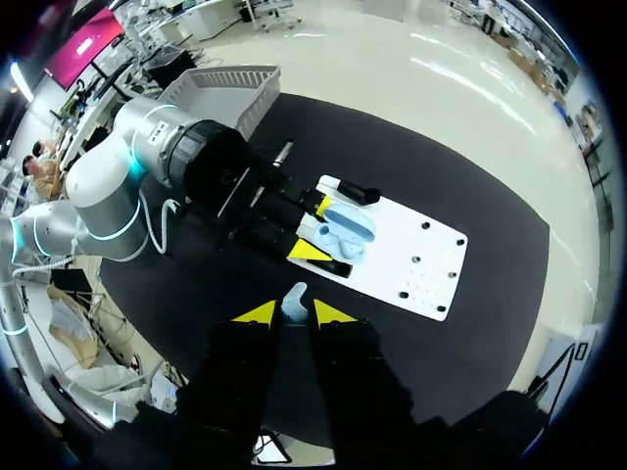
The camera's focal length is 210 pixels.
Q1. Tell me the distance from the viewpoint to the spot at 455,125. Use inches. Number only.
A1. 44.1

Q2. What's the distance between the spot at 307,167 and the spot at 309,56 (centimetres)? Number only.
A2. 199.7

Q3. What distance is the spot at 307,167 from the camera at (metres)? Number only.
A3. 0.359

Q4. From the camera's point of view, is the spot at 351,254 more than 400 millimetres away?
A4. No

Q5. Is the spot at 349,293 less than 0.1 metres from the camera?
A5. No

